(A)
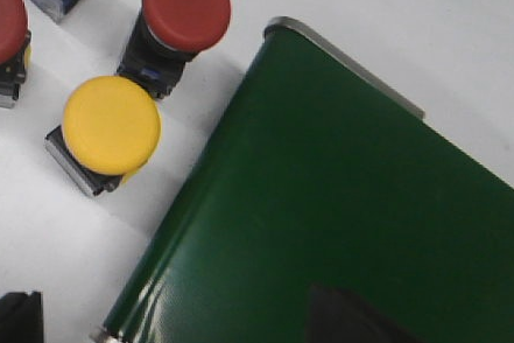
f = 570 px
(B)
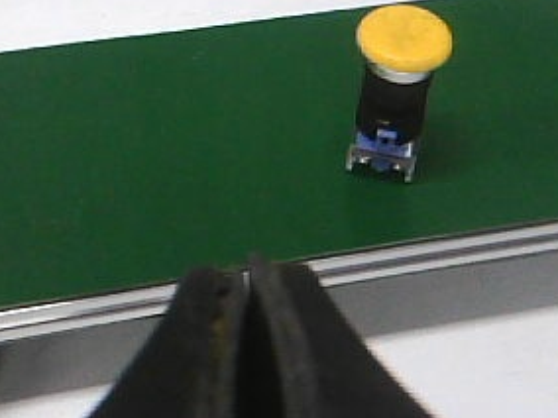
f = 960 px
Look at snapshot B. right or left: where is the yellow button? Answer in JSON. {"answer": "right"}
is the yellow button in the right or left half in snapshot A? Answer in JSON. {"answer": "left"}
